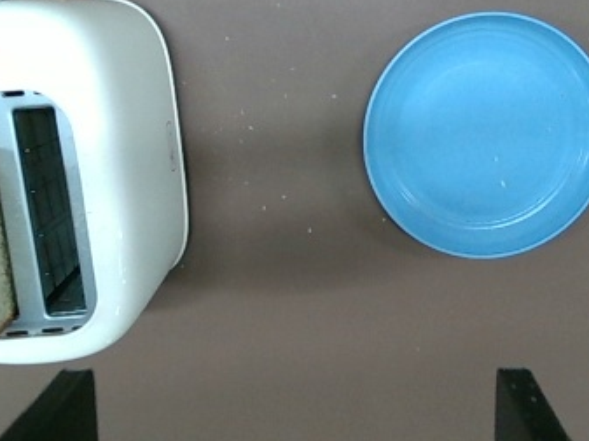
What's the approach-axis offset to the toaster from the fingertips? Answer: 22.9 cm.
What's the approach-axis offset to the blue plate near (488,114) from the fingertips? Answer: 39.1 cm.
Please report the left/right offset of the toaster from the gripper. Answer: Left by 15.2 cm.
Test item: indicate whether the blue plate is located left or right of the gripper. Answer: Right.
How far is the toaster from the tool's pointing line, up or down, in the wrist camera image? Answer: Up by 7.3 cm.
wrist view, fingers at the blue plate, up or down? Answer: Up.
